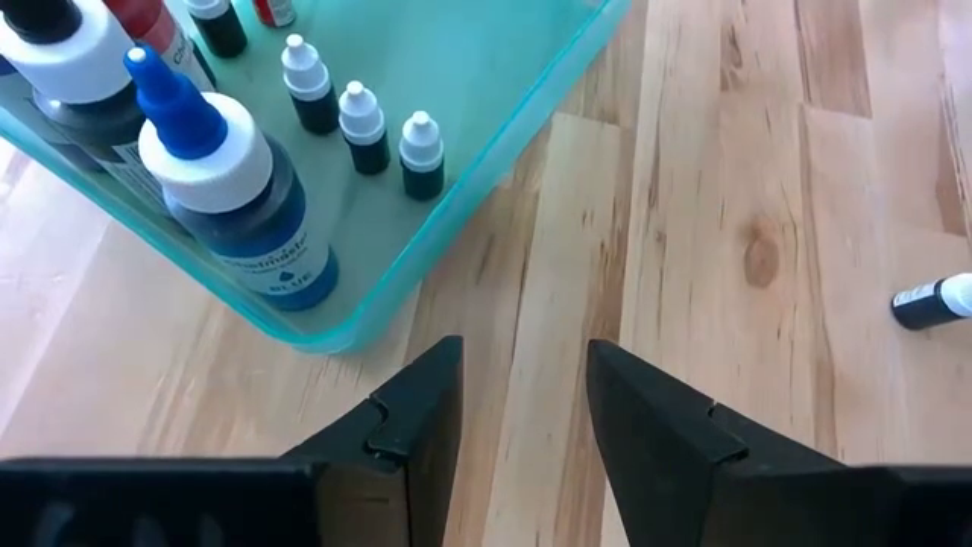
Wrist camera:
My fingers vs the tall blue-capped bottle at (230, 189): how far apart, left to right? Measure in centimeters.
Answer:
7.7 centimeters to the left
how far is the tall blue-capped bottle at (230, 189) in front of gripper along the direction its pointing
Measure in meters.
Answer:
~0.030 meters
